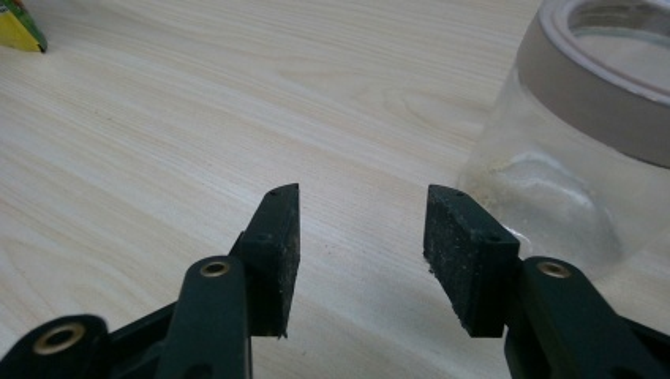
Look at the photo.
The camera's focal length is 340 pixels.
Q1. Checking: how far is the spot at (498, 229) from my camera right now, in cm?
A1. 7.7 cm from the camera.

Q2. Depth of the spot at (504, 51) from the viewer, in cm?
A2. Around 26.9 cm.

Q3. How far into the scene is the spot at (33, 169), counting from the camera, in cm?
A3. I'd say 18.9 cm.

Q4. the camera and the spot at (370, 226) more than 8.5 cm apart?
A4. Yep.

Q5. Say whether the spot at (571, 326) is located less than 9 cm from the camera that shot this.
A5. Yep.

